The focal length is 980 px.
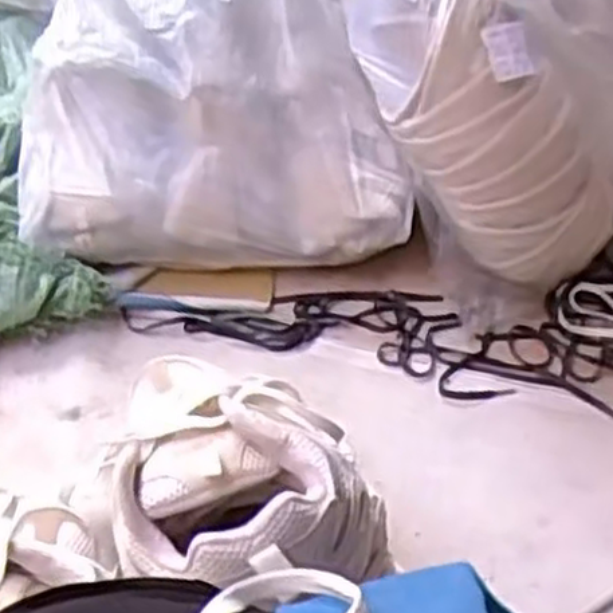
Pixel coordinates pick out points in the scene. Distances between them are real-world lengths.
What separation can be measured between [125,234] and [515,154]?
40.3cm

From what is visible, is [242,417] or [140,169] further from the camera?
[140,169]

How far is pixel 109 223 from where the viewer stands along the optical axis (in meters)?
1.02

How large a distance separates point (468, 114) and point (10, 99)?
0.73 meters

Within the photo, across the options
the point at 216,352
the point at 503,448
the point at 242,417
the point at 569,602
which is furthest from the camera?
the point at 216,352

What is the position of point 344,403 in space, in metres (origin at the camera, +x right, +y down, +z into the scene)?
(0.036, 0.092, 0.931)

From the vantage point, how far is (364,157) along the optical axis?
1.05 meters

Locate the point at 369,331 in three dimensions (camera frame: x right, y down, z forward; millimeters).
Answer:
(65, 26, 1014)

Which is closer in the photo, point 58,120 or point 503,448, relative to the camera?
point 503,448

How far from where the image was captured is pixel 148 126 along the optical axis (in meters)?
1.02

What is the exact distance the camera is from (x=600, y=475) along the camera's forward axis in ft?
2.85

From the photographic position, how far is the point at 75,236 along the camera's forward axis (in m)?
1.02

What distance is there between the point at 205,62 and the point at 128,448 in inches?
23.99

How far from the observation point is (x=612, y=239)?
1.09m

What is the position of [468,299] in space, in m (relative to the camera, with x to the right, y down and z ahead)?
(0.169, -0.007, 1.023)

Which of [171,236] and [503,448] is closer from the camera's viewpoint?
[503,448]

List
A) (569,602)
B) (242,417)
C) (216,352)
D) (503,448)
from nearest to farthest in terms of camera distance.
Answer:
(242,417)
(569,602)
(503,448)
(216,352)

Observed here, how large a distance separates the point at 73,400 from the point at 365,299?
0.32m

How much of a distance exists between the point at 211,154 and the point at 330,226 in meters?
0.14

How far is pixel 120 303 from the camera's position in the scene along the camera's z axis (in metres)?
1.03

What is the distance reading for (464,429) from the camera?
90.4 centimetres

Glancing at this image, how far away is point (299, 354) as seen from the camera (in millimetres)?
992

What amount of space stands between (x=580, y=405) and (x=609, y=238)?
0.23 m
